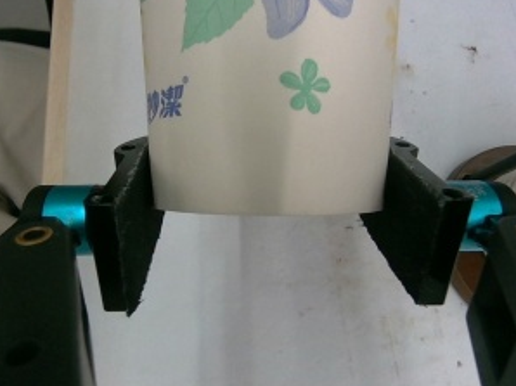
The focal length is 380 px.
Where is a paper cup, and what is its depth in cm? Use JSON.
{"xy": [269, 47], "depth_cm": 5.9}
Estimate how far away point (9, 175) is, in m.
0.348
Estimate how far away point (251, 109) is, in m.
0.061
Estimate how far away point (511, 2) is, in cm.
26.3
